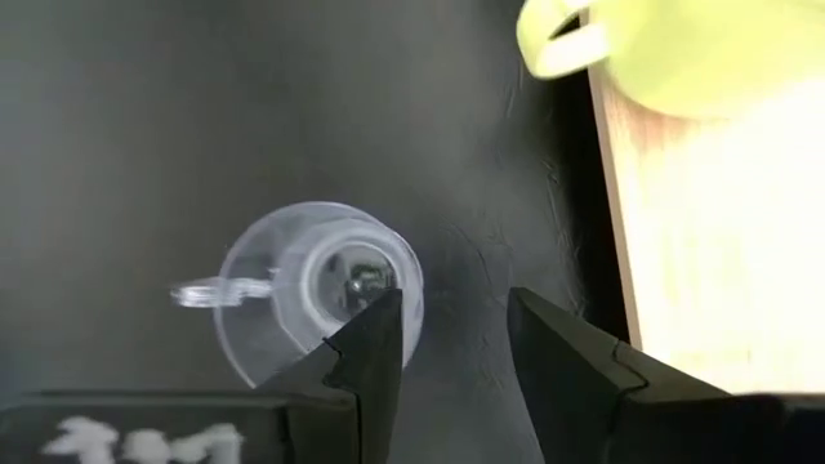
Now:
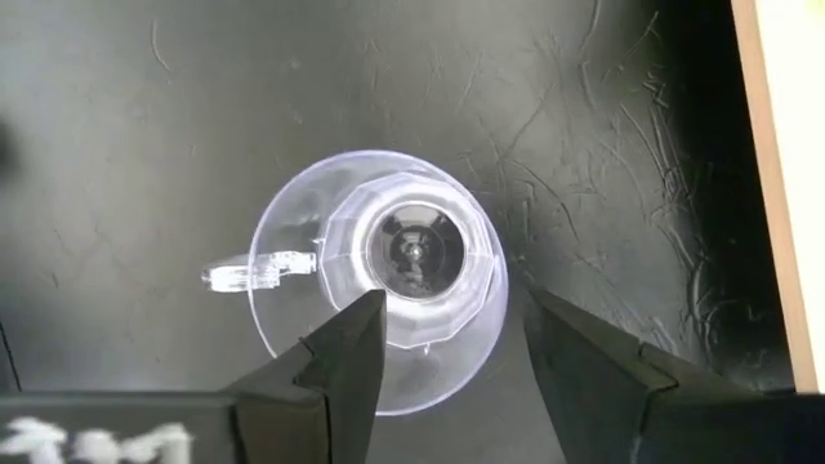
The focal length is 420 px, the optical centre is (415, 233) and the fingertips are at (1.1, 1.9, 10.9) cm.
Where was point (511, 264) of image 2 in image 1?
[432, 299]
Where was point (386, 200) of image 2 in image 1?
[334, 239]
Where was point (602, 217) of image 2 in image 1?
[510, 264]
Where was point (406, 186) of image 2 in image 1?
[352, 229]
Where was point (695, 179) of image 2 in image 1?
[579, 239]
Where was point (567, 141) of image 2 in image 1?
[484, 202]
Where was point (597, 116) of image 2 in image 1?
[507, 184]
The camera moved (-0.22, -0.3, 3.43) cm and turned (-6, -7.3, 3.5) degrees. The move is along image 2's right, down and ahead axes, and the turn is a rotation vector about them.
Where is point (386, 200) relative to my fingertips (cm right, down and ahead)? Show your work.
In image 1: (334, 239)
Lens distortion: small
With the camera's turn undone = (334, 239) rotated by (6, 7.3, -3.5) degrees = (387, 198)
Parallax in y = 198 - 200 = -2 px, too small to triangulate
Depth by eye ≈ 13.0 cm
Right of the camera = (x - centre x) * depth / focal length = (386 - 415) * 13.0 / 420 = -0.9 cm
Down from the camera = (y - centre y) * depth / focal length = (200 - 233) * 13.0 / 420 = -1.0 cm
From the fingertips = (right, down, depth) - fingertips = (-0.9, -1.0, 13.0) - (1.1, 1.9, 10.9) = (-2.0, -2.9, 2.1) cm
Between the fingers? no
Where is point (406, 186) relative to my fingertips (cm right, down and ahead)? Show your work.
In image 1: (352, 229)
Lens distortion: small
With the camera's turn undone = (352, 229) rotated by (6, 7.3, -3.5) degrees = (404, 187)
Parallax in x = 404 - 406 = -2 px, too small to triangulate
Depth by eye ≈ 13.1 cm
Right of the camera = (x - centre x) * depth / focal length = (406 - 415) * 13.1 / 420 = -0.3 cm
Down from the camera = (y - centre y) * depth / focal length = (186 - 233) * 13.1 / 420 = -1.5 cm
From the fingertips = (right, down, depth) - fingertips = (-0.3, -1.5, 13.1) - (1.1, 1.9, 10.9) = (-1.4, -3.4, 2.2) cm
Between the fingers? no
